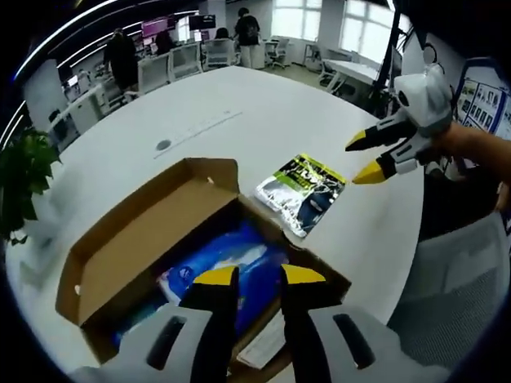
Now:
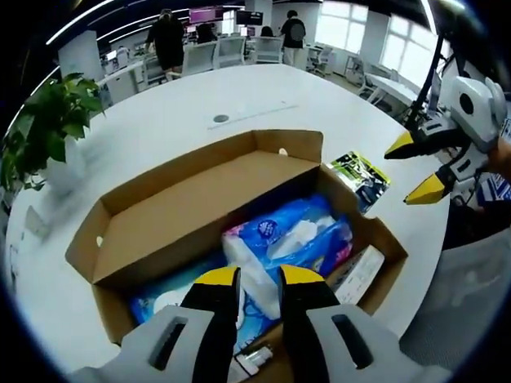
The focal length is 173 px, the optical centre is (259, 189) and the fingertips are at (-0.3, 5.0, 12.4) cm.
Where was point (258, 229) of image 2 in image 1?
[179, 275]
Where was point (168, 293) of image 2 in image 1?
[137, 326]
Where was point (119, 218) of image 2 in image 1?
[89, 265]
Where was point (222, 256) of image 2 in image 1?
[163, 296]
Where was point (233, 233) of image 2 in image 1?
[162, 278]
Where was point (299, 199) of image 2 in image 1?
[226, 234]
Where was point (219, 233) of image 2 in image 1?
[154, 278]
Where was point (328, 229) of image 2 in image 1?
[247, 268]
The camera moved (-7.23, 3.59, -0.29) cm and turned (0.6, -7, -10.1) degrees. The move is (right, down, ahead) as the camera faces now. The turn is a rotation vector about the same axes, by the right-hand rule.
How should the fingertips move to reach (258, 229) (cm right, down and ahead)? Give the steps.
Same point in image 1: (179, 275)
Lens distortion: too large to triangulate
Estimated depth: about 15.0 cm
Right of the camera = (x - centre x) * depth / focal length = (258 - 259) * 15.0 / 173 = -0.1 cm
Down from the camera = (y - centre y) * depth / focal length = (229 - 189) * 15.0 / 173 = 3.5 cm
From the fingertips = (right, down, depth) - fingertips = (-0.1, 3.5, 15.0) - (-0.3, 5.0, 12.4) = (0.2, -1.5, 2.6) cm
If I closed now, would that point be between the fingertips? no
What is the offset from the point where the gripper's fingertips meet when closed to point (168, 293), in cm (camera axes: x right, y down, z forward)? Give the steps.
Same point in image 1: (137, 326)
Lens distortion: too large to triangulate
Estimated depth: about 14.4 cm
Right of the camera: about -10.0 cm
Down from the camera: about 11.3 cm
From the fingertips = (right, down, depth) - fingertips = (-10.0, 11.3, 14.4) - (-0.3, 5.0, 12.4) = (-9.7, 6.3, 2.0) cm
If I closed now, would that point be between the fingertips? no
